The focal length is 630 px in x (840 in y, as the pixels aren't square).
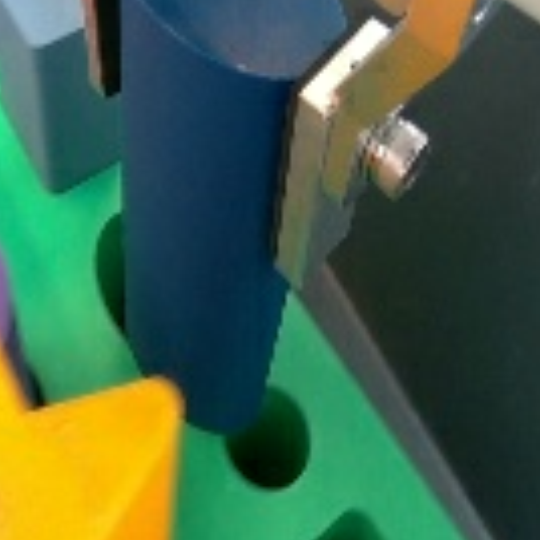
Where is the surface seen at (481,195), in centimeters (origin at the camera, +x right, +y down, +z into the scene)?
(7.4, -2.0, 23.4)

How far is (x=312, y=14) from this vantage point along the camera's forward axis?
12.7cm

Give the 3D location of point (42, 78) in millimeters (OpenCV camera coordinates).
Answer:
(-72, -46, 191)

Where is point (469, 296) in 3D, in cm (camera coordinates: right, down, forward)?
(7.2, 0.7, 24.2)

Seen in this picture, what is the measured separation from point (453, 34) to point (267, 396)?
0.12 m

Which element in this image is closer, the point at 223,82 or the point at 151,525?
the point at 151,525

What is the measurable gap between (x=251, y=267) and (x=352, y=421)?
6.8 cm

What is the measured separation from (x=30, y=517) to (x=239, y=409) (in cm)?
11.8

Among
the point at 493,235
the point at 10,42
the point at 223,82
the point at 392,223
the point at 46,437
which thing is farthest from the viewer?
the point at 392,223

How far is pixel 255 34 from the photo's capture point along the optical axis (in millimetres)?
121

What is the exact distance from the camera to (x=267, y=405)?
0.678ft

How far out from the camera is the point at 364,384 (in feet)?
0.87

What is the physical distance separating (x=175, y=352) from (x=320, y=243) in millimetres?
55

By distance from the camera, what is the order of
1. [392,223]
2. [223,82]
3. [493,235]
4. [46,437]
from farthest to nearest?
[392,223] > [493,235] > [223,82] > [46,437]

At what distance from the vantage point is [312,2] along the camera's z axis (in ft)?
0.42

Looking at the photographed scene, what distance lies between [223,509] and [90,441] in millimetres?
108

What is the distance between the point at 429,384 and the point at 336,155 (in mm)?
157

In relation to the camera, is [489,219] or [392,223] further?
[392,223]

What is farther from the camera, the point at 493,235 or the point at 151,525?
the point at 493,235

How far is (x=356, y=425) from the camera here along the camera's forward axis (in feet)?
0.65

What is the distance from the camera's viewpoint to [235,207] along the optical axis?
13.5cm

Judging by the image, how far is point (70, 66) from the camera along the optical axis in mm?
195

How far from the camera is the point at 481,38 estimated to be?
227mm
